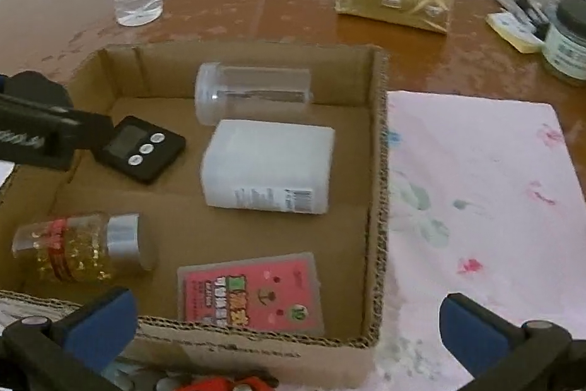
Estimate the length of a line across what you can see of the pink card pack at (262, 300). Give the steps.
Actual span ≈ 8.6 cm
Edges: (179, 309), (319, 294)
Span in the image = sqrt((319 - 179)^2 + (309 - 294)^2) = 141 px
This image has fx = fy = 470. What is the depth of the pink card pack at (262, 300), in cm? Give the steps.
Depth = focal length * actual span / span in the image = 470 * 8.6 / 141 = 28.7 cm
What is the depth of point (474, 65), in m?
0.463
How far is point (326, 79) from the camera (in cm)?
38.5
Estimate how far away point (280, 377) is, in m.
0.245
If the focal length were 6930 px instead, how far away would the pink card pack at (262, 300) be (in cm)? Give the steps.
Depth = focal length * actual span / span in the image = 6930 * 8.6 / 141 = 422.7 cm
